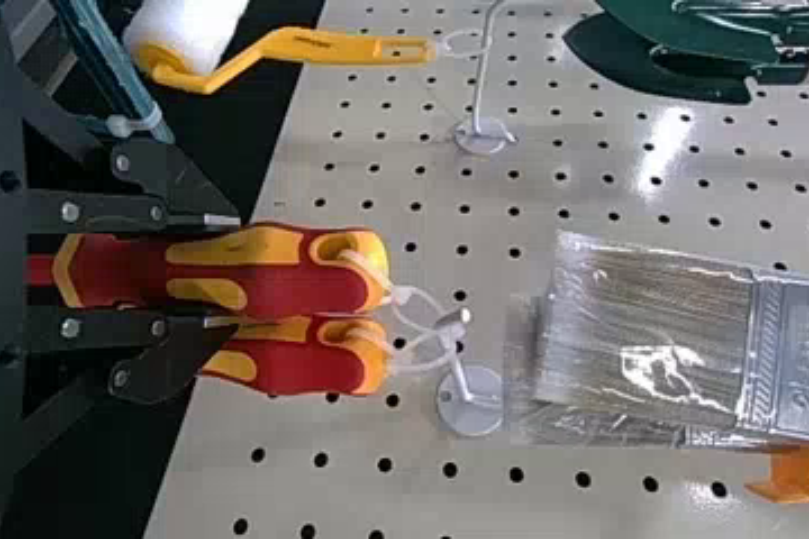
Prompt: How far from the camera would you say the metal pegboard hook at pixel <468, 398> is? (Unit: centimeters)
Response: Approximately 22.4 cm.

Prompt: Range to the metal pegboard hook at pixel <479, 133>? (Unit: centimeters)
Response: Its depth is about 31.6 cm.

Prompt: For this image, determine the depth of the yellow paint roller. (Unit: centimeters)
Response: Somewhere near 24.6 cm.

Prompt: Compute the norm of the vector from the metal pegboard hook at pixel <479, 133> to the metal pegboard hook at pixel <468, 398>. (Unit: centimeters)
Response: ~17.4 cm

